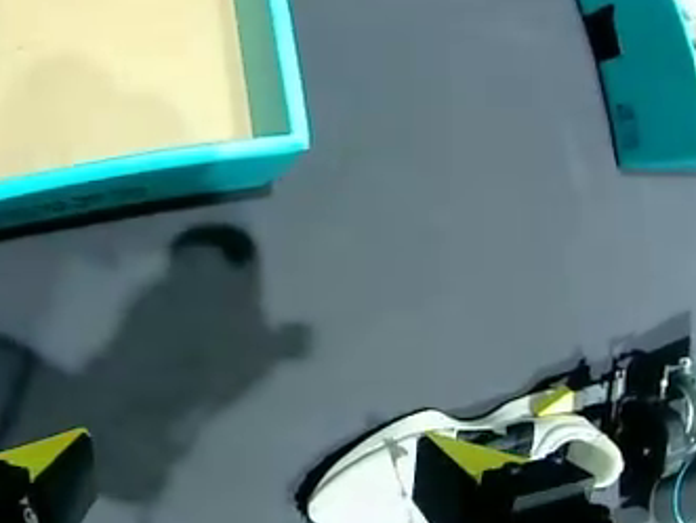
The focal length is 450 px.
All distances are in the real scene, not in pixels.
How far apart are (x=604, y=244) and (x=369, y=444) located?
332mm

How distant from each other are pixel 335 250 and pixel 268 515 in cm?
24.2

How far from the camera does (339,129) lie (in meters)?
0.342

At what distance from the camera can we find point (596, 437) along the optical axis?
0.343 m

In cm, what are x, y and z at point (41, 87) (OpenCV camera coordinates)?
(-23.0, -14.1, 26.5)

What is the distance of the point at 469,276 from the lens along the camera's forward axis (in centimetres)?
38.7

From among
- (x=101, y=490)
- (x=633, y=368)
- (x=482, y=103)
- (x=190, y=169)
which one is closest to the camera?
(x=190, y=169)

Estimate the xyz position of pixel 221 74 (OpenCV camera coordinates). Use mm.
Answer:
(-92, -144, 309)

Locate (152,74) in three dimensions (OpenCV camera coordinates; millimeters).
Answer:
(-142, -144, 293)

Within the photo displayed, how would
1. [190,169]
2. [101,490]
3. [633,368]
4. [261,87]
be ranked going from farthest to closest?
[633,368] > [101,490] > [261,87] > [190,169]

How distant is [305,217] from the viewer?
0.338m

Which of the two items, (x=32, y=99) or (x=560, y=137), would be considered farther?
(x=560, y=137)

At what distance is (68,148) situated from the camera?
0.277m

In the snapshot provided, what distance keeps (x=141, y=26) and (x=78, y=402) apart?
306mm

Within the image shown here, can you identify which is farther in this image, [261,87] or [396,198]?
[396,198]

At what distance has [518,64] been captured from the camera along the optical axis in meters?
0.392

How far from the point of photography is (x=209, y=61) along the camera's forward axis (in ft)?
1.003

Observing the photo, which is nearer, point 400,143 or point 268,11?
point 268,11

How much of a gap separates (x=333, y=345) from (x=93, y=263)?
0.649 feet

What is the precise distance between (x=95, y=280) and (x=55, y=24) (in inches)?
8.51

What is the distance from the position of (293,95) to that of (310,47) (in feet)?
0.552

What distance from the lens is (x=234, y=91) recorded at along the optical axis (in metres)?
0.313

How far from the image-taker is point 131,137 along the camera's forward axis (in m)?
0.291
